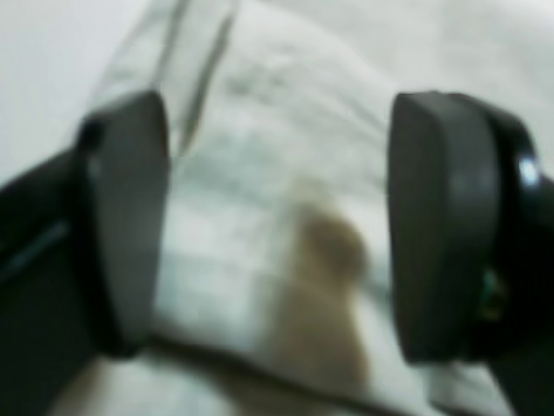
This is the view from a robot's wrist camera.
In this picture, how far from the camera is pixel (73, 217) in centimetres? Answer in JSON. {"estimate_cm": 8.3}
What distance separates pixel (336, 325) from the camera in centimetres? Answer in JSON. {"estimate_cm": 13.8}
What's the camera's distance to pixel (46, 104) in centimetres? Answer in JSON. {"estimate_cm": 14.7}
